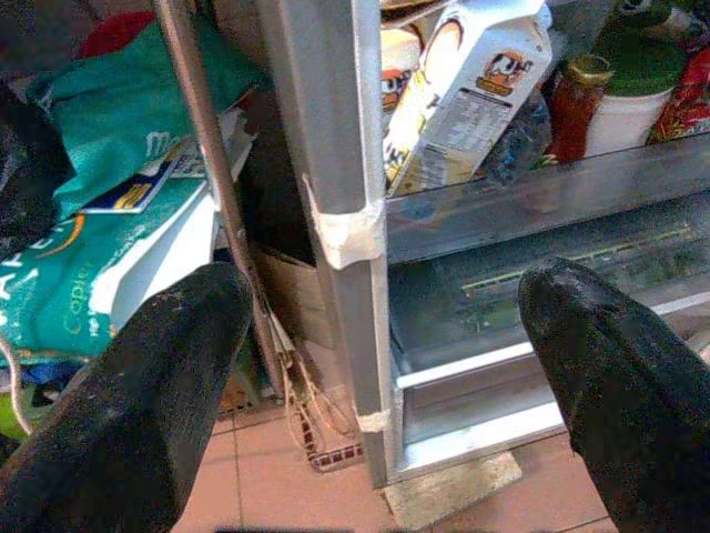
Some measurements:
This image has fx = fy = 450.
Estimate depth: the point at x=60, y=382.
0.552 metres.
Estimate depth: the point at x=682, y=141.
0.437 metres.
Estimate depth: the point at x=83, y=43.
0.571 metres.
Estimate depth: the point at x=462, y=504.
0.655 metres.
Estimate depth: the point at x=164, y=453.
0.064 metres.
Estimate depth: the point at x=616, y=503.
0.068 metres.
